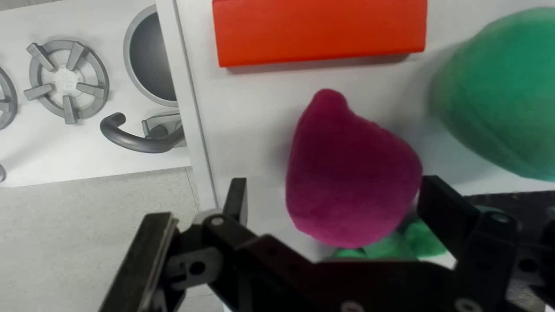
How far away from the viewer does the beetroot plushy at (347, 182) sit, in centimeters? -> 13.2 cm
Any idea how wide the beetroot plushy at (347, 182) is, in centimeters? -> 5.8 cm
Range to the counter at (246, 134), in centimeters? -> 16.6 cm
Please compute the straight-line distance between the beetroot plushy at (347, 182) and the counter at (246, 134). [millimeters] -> 60 mm
